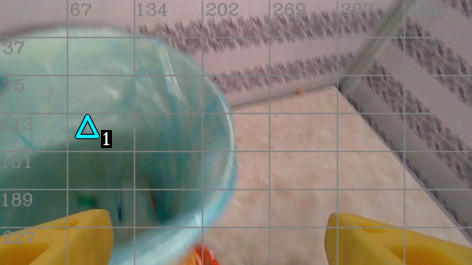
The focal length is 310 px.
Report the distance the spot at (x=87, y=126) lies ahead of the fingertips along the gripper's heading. 31.5 centimetres or so.
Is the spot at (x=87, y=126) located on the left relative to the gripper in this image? yes
